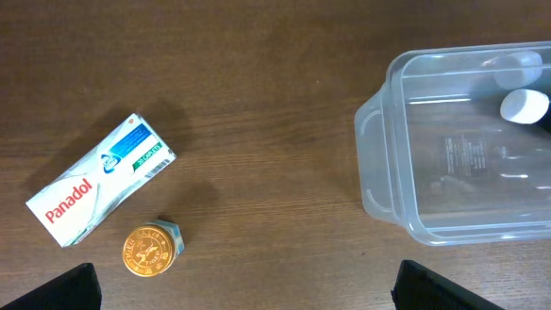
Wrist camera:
From the wrist camera's view, which side of the small gold-lidded jar at (153, 246) faces toward the gripper: right or left?
a) right b) left
a
Does a rightward nudge carry the small gold-lidded jar at (153, 246) toward the centre or away from the centre of the image?
a) toward the centre b) away from the centre
a
Splitting the image down the middle, would the left piece hold more or less of the container at (455, 163) than the right piece?
a) less b) more
a
